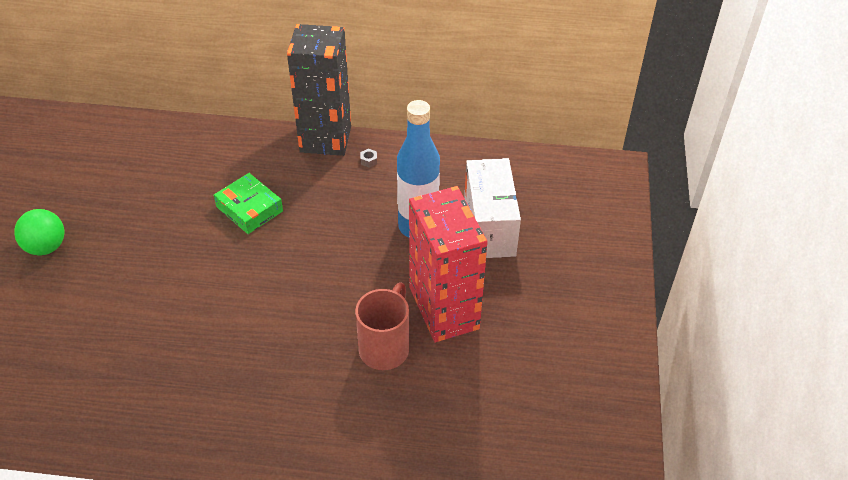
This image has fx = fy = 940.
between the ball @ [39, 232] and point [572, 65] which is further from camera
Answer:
point [572, 65]
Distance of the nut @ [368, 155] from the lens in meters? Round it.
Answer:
1.5 m
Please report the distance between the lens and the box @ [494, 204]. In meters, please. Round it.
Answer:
1.3 m
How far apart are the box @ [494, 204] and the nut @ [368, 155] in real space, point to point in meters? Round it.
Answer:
0.3 m
